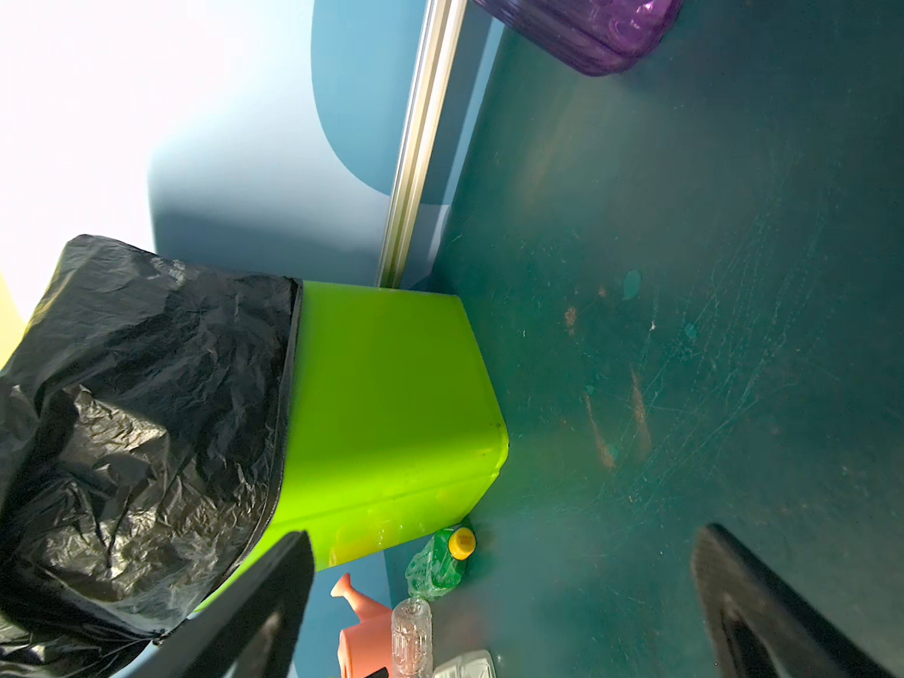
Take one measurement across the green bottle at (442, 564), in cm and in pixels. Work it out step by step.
Physical size ≈ 6.2 cm
Opposite edges: (424, 547), (460, 580)
Apparent size = √((460 − 424)² + (580 − 547)²) = 49 px
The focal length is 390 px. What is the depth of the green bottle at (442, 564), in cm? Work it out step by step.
Depth = focal length × physical size ÷ apparent size = 390 × 6.2 ÷ 49 = 49.3 cm
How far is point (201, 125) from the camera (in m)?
0.399
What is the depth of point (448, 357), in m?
0.444
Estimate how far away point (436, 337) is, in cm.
45.5
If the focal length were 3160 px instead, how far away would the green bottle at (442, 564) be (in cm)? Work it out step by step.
Depth = focal length × physical size ÷ apparent size = 3160 × 6.2 ÷ 49 = 399.8 cm
